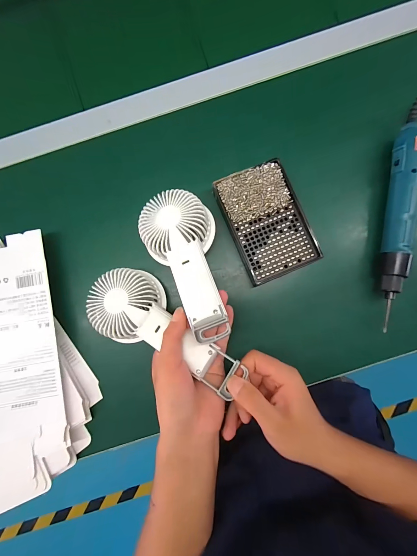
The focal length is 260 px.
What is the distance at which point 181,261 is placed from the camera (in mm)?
276

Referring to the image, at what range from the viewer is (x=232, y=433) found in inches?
10.27

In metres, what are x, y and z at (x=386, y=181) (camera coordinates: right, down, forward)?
(0.224, -0.121, 0.321)

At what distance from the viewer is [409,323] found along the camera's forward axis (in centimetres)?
33.1

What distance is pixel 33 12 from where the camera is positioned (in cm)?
113.2

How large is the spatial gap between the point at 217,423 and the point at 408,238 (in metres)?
0.30

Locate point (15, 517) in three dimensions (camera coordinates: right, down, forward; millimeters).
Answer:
(-751, 932, 993)

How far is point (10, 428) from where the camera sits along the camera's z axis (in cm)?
29.6

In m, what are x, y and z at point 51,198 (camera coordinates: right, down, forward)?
(-0.210, -0.106, 0.341)

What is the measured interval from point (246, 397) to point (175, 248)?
168 millimetres

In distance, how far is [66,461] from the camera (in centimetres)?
30.4

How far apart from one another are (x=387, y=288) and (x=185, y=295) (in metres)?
0.24

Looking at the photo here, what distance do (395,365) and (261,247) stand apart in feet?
4.07

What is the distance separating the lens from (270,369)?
26.3cm

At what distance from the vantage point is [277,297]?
361 mm

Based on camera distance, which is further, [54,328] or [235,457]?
[235,457]

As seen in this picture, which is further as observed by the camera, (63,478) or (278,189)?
(63,478)

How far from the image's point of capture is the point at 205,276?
0.27m

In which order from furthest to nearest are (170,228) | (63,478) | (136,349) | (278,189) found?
(63,478) > (136,349) > (278,189) > (170,228)

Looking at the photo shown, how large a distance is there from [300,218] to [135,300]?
223mm

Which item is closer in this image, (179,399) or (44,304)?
(179,399)

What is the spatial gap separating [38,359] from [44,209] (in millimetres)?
190

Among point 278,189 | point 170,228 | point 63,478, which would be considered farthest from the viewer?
point 63,478
